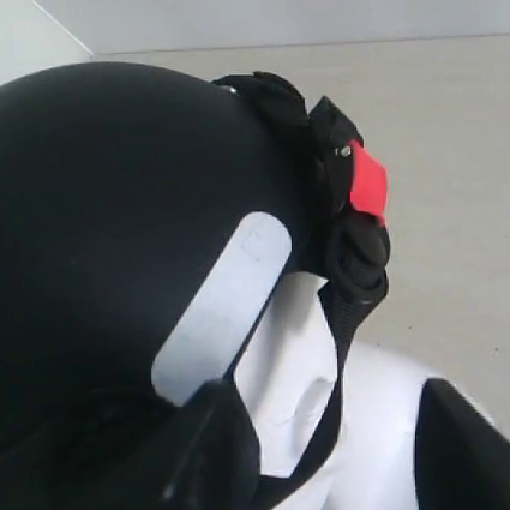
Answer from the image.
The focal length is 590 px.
Q1. Sideways distance, fingertips to the black strap at x=364, y=279, in cm? Answer in JSON. Count left as positive.
A1. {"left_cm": -1.4}

Q2. What's the distance to the black strap at x=364, y=279 from the camera position, in cm? Answer in JSON.
A2. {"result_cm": 20.7}

